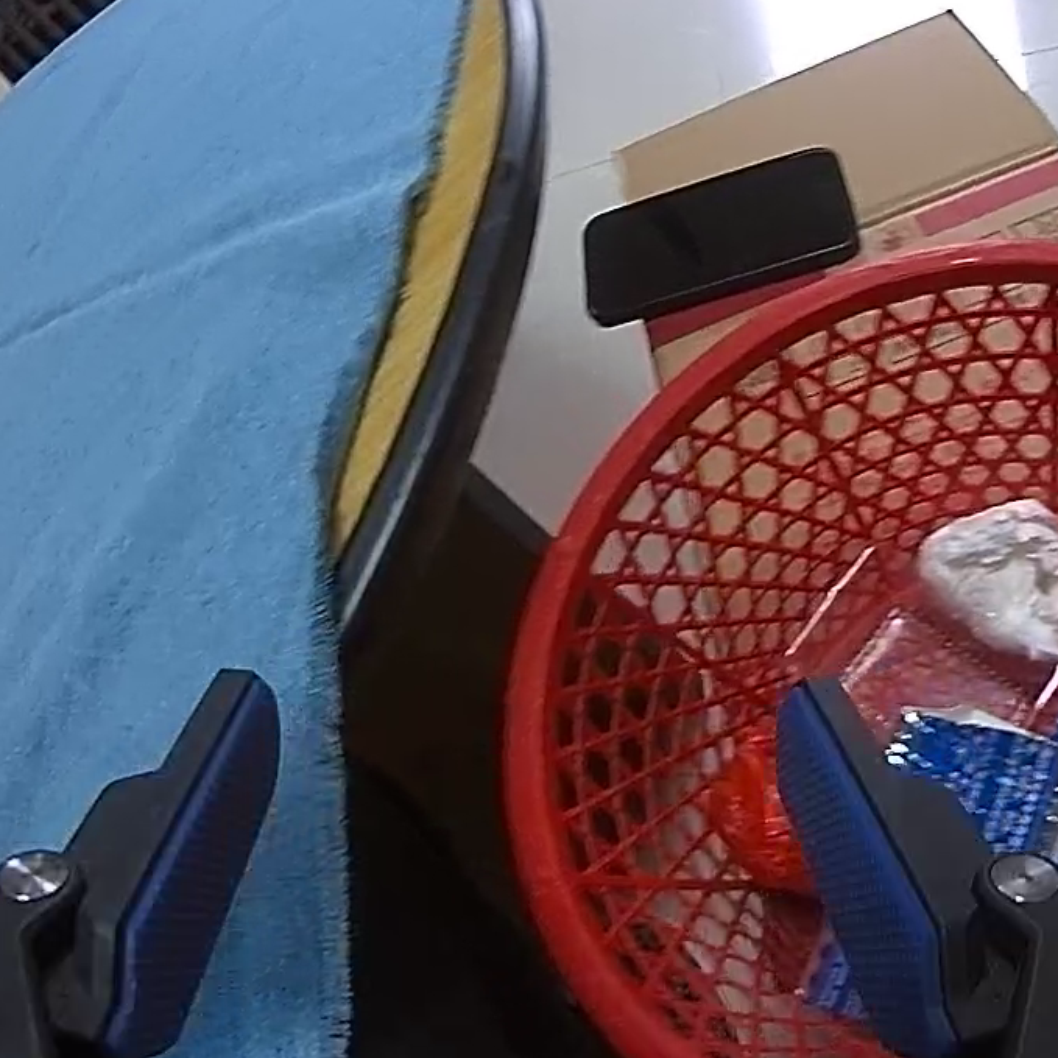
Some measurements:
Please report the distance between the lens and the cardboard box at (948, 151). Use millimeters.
I'd estimate 436 millimeters.
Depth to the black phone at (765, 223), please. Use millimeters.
It's about 460 millimeters away.
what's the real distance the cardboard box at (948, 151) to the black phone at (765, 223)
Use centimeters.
10.4 centimeters
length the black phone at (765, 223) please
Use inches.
My estimate is 5.6 inches.
